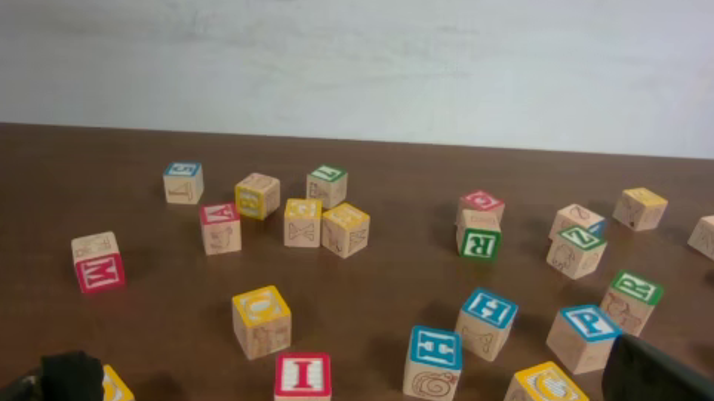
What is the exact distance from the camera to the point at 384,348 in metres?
0.327

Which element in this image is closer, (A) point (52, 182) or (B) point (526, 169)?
(A) point (52, 182)

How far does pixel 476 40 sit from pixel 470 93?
65 mm

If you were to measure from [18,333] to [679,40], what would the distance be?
728 millimetres

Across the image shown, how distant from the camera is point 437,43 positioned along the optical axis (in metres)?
0.576

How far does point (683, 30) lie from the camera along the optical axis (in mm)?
581

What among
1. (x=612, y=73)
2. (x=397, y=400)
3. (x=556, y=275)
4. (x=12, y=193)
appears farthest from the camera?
(x=612, y=73)

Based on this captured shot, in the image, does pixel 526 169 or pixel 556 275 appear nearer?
pixel 556 275

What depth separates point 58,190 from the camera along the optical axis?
0.470m

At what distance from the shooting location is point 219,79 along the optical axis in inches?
23.09

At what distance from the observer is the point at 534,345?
0.341 m

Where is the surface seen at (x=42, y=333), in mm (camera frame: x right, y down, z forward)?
(-211, 89, 311)

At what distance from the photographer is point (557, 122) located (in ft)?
2.083

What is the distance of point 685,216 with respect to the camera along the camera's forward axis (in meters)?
0.525

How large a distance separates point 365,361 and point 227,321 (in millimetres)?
101

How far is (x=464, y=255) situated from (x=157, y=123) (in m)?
0.425

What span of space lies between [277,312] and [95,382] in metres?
0.220

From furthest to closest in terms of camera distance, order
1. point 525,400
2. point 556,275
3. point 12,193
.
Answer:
point 12,193
point 556,275
point 525,400

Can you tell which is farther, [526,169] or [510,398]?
[526,169]

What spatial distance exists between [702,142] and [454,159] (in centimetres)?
34.9

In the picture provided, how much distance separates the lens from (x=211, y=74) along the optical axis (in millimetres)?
583

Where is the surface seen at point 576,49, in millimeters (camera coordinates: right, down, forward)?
(264, -181, 587)

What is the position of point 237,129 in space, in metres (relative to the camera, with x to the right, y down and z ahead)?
(-0.156, -0.092, 0.622)
